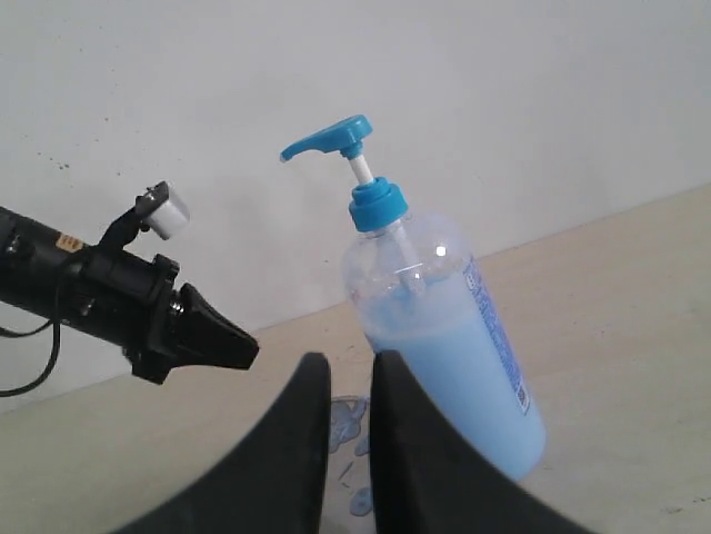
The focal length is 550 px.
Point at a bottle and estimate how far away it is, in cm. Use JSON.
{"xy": [416, 288], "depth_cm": 31.4}
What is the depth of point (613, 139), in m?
0.608
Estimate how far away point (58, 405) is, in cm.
88.7
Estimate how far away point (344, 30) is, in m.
0.596
